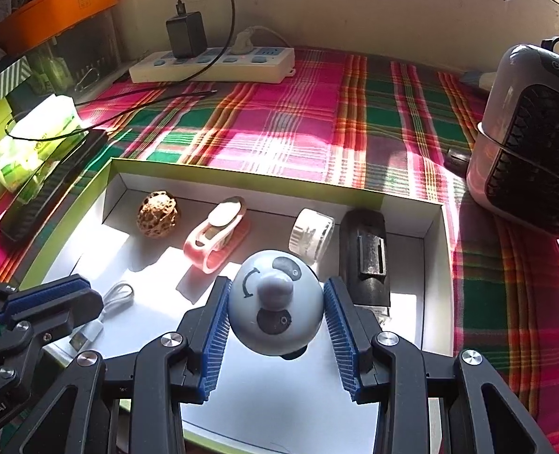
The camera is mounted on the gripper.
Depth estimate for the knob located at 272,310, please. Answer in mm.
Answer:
105 mm
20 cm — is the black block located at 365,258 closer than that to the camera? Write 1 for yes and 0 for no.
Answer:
1
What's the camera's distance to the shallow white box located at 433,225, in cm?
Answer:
16.0 cm
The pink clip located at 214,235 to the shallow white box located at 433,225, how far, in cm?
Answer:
13.3 cm
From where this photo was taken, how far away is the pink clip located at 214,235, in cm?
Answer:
16.6 cm
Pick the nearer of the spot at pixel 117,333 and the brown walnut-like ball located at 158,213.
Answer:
the spot at pixel 117,333
